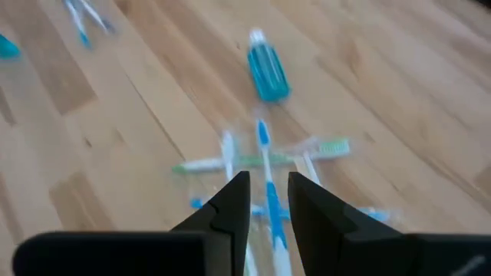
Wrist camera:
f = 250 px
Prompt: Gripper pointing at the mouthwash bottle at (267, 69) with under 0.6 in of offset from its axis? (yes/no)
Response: no

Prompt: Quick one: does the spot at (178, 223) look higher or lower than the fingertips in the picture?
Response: lower

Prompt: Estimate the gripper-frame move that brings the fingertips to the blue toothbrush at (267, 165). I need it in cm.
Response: 1.2 cm to the right / 6.1 cm down / 13.8 cm forward

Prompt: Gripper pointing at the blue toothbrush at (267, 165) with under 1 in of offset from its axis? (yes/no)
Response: no

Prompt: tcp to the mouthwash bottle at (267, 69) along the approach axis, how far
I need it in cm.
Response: approx. 20.1 cm

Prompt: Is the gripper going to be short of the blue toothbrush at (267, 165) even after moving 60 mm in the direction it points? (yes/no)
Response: yes

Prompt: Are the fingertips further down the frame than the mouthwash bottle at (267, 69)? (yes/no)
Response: yes

